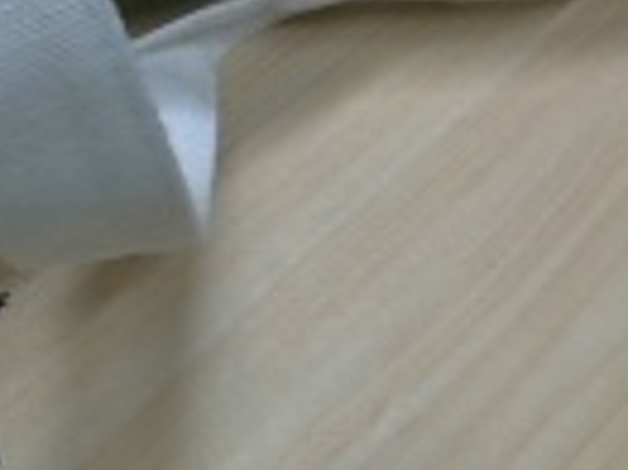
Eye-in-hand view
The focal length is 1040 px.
Depth estimate for the point at (409, 318), please. Give it in millimeters.
184 millimeters
How far apart are the point at (170, 443) and the point at (409, 318) in real space, point to point, in millimeters?
48 millimeters
Let me know the depth of the point at (539, 136). Give it in millimeters.
218 millimeters
